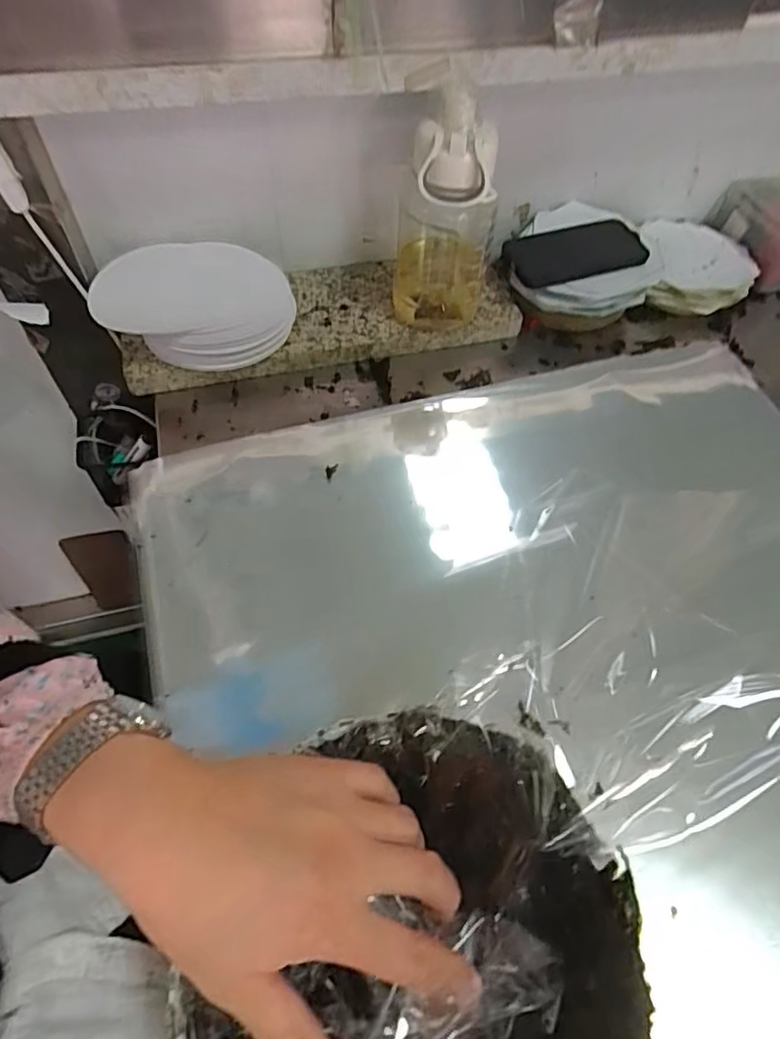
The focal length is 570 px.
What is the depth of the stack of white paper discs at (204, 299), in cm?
53.1
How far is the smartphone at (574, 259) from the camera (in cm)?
61.1
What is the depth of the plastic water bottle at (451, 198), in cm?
52.6
